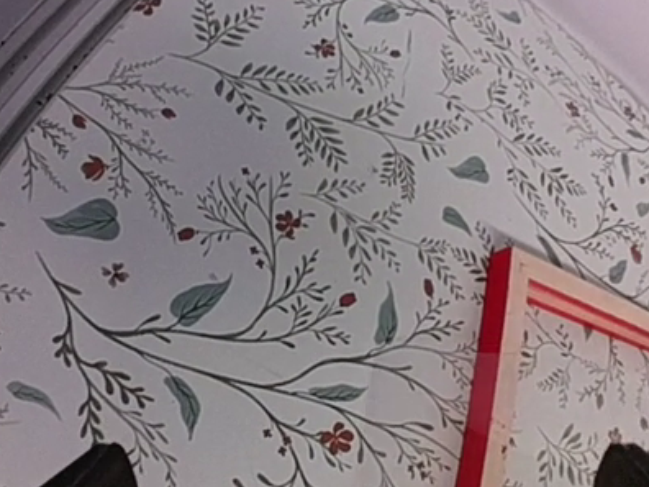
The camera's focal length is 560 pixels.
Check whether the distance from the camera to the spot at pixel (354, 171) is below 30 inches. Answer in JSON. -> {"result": true}
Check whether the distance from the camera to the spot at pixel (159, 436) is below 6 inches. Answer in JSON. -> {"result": false}
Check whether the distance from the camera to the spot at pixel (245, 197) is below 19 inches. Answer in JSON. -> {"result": true}
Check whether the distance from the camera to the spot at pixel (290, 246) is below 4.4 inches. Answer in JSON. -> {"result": false}
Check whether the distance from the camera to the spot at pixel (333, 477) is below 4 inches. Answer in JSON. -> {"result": false}
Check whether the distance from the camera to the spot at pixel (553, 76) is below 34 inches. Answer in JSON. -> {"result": true}
